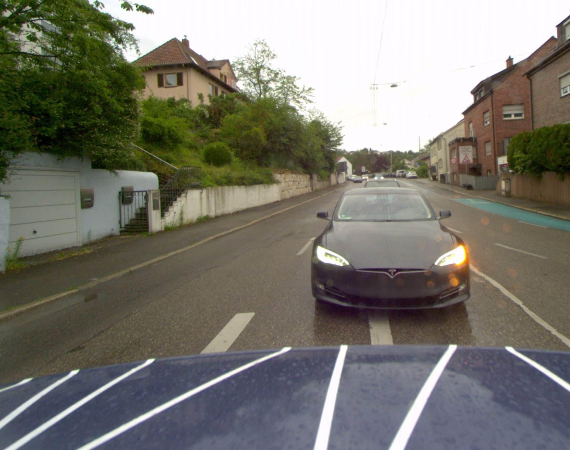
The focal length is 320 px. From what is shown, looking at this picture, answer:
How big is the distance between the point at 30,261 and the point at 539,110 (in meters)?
25.8

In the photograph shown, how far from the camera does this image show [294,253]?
312 inches

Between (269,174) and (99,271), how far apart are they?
15606mm

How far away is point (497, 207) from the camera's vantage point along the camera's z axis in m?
15.4

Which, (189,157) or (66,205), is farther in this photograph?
(189,157)

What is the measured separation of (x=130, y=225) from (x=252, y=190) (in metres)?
8.30

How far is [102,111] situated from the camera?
9.96 meters

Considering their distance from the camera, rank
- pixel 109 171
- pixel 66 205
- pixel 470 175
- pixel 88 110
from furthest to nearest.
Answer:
pixel 470 175 > pixel 109 171 > pixel 66 205 > pixel 88 110

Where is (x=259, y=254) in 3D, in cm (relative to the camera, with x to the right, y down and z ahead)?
(-54, 67, 830)

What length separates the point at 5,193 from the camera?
8.71 m

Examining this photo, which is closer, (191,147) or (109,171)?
(109,171)

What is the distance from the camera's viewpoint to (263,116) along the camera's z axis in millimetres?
23247

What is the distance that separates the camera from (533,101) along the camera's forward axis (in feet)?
60.5

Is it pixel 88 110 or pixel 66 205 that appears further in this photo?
pixel 66 205

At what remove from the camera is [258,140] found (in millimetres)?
20737

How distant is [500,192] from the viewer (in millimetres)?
19978

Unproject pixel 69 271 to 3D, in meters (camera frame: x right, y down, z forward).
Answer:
(-4.43, 0.90, 8.03)

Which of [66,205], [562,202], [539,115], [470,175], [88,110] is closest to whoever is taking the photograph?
[88,110]

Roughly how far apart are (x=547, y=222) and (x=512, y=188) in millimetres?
9190

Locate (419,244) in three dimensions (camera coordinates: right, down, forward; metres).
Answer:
(1.73, 0.26, 3.93)

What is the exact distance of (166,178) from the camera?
48.7 ft

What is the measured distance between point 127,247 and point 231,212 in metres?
7.13

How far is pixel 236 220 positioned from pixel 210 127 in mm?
10562
